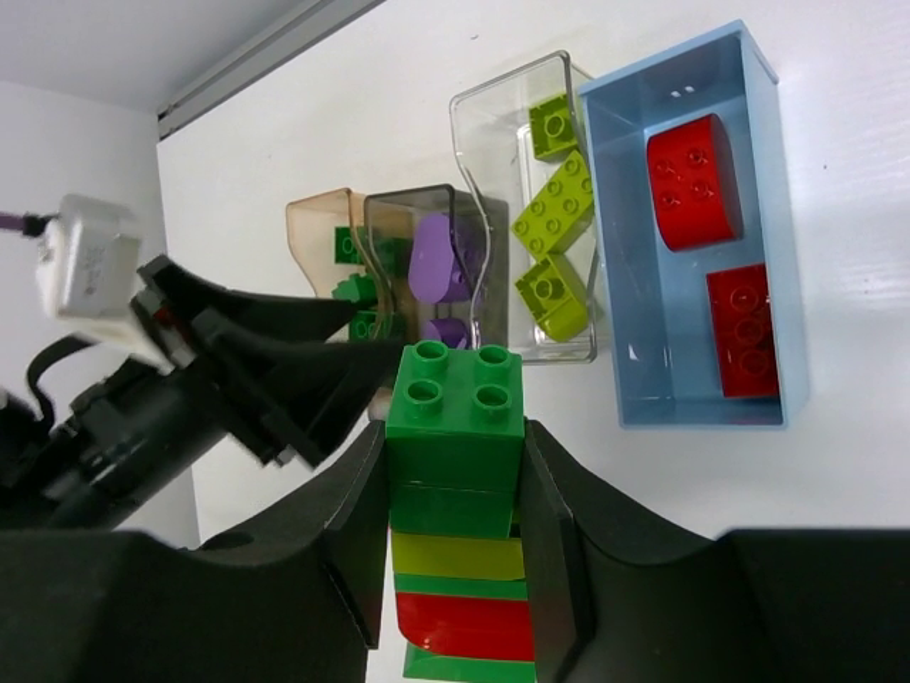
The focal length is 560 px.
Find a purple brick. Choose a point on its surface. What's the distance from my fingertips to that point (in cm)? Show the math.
Where the fingertips would meet: pixel (454, 429), depth: about 14.9 cm
Purple brick: pixel (434, 273), depth: about 39.0 cm
Forward = object depth - fingertip depth = 39.0 - 14.9 = 24.1 cm
Right of the fingertips: about -1.9 cm
Down from the fingertips: about -7.3 cm
Distance = sqrt(forward^2 + right^2 + down^2) = sqrt(24.1^2 + (-1.9)^2 + (-7.3)^2) = 25.3 cm
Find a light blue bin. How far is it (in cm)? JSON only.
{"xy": [718, 74], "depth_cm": 25.9}
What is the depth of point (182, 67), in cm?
63.0
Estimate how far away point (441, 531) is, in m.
0.145
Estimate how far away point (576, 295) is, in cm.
33.7
